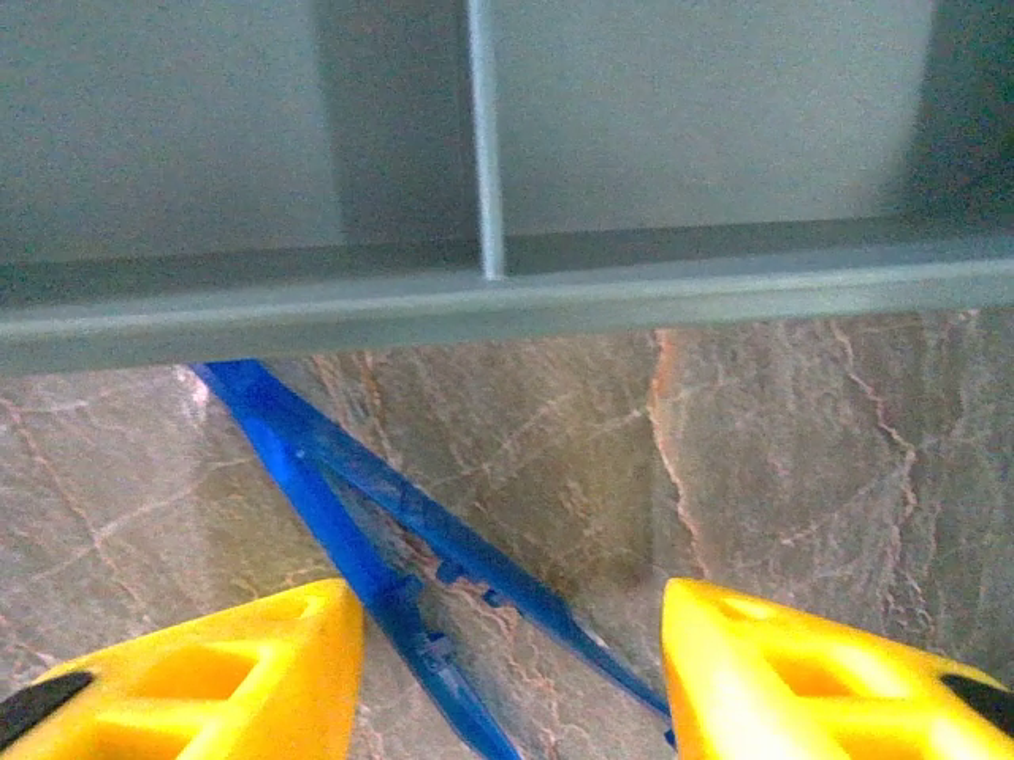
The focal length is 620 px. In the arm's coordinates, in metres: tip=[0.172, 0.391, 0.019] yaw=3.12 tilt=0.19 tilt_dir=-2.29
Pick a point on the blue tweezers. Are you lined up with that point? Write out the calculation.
Blue tweezers: at (325, 499)
Where the gripper would land: (515, 605)
Error right in the picture ≈ -0.025 m
Error up in the picture ≈ 0.021 m
Picture right, in the arm's axes = (cos(yaw), sin(yaw)) = (cos(3.12), sin(3.12)) = (-1.000, 0.022)
Picture up, in the arm's axes = (-sin(yaw), cos(yaw)) = (-0.022, -1.000)
Move = error right · picture right + error up · picture up = -0.025 · (-1.000, 0.022) + 0.021 · (-0.022, -1.000) = (0.025, -0.022) m
New position = tip + move = (0.172, 0.391) + (0.025, -0.022) = (0.197, 0.369) m
Length of the move = √(0.025² + (-0.022)²) = 0.033 m
Lined up (within 0.02 m)? 0.033 ≥ 0.02, so no
